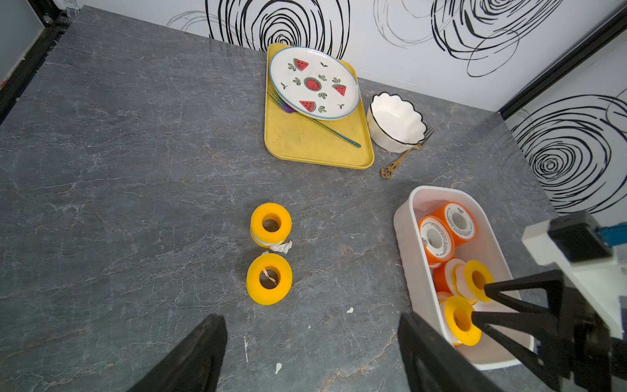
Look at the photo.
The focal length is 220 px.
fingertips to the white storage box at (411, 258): 295 millimetres
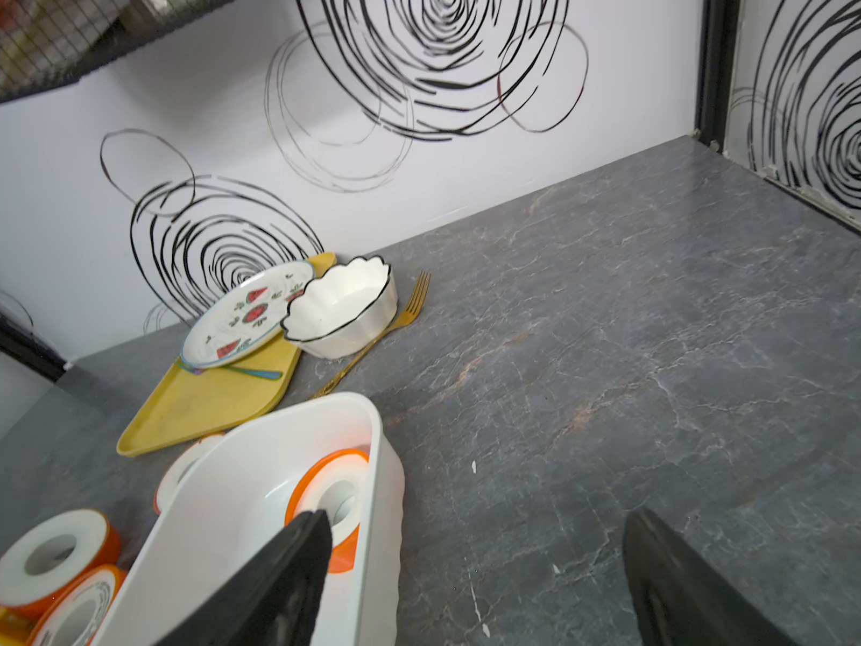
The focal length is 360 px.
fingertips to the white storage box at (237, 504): 283 millimetres
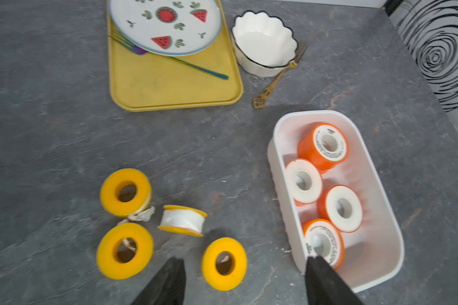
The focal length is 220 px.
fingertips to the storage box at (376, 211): 342 millimetres
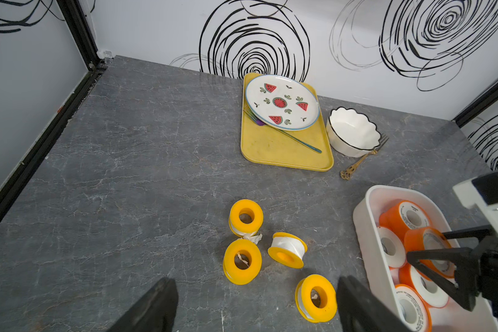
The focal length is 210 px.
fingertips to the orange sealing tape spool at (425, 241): 353 millimetres
